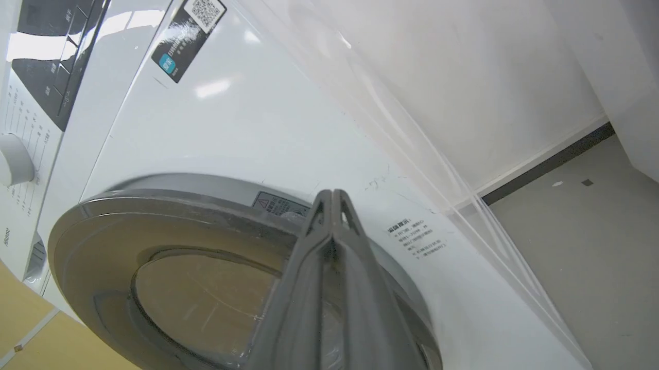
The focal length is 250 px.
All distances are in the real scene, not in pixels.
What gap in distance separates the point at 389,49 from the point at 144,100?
0.556 metres

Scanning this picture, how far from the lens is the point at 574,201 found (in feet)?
1.907

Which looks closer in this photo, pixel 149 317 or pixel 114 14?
pixel 114 14

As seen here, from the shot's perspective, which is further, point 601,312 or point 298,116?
point 601,312

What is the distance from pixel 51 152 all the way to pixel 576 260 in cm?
83.9

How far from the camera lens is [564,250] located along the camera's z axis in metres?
0.532

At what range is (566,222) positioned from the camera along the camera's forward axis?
565 millimetres

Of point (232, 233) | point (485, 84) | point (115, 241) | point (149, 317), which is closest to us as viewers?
point (232, 233)

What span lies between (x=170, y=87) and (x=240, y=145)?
0.202 feet

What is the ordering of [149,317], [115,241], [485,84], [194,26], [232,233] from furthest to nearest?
[485,84] > [149,317] > [115,241] > [232,233] > [194,26]

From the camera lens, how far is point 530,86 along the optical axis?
1.923ft

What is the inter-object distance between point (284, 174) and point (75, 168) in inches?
7.83

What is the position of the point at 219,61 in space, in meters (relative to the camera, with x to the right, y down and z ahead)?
(-0.071, -0.079, 0.164)

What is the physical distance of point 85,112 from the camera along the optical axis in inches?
7.65

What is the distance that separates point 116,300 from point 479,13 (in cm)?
82.7

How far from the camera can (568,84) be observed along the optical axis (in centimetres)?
57.1

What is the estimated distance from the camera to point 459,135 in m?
0.668

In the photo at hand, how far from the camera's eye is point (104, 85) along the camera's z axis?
181mm

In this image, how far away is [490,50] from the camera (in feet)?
1.844

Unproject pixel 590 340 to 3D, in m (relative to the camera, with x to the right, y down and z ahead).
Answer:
(0.451, 0.274, 0.405)

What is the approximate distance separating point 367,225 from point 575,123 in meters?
0.732

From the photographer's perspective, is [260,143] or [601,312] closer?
[260,143]

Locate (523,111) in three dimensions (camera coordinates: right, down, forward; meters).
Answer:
(0.485, -0.178, 0.615)
